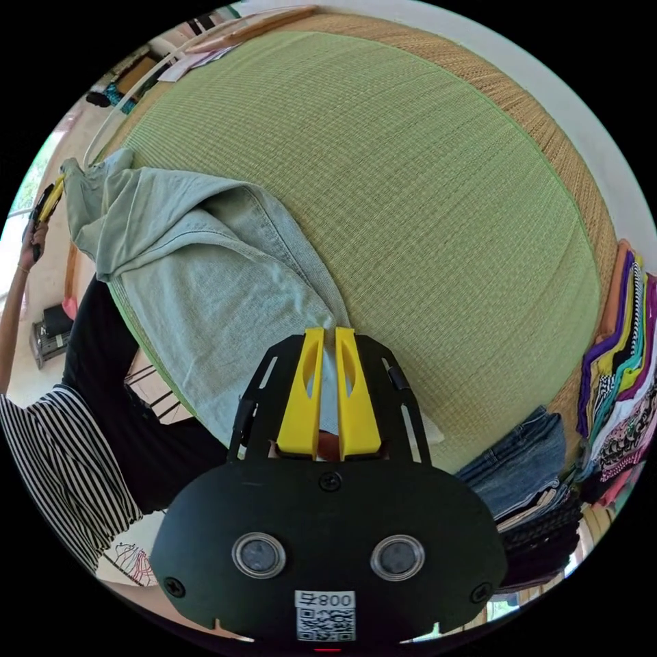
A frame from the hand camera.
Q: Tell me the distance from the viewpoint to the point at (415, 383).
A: About 19.1 centimeters
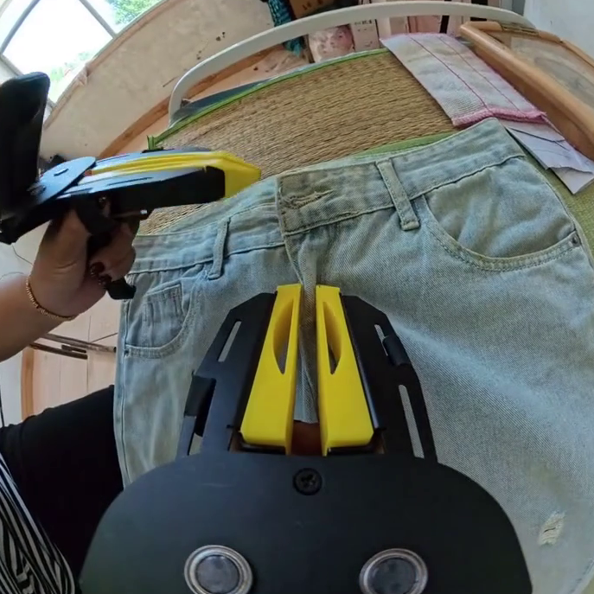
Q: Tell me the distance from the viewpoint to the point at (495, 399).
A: About 11.7 centimeters
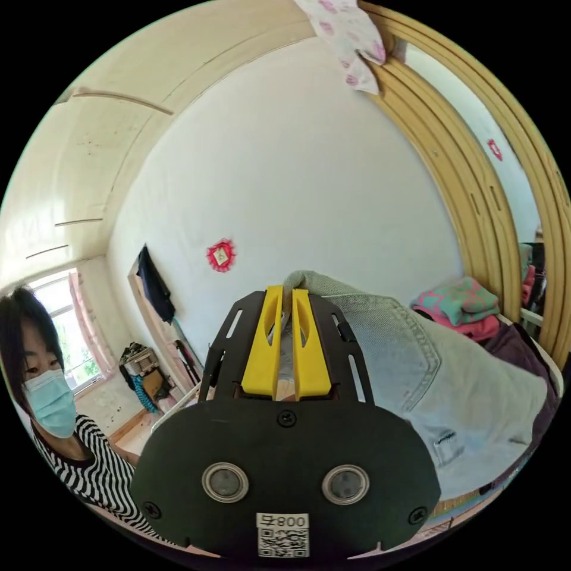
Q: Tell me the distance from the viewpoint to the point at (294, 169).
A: About 85.6 centimeters
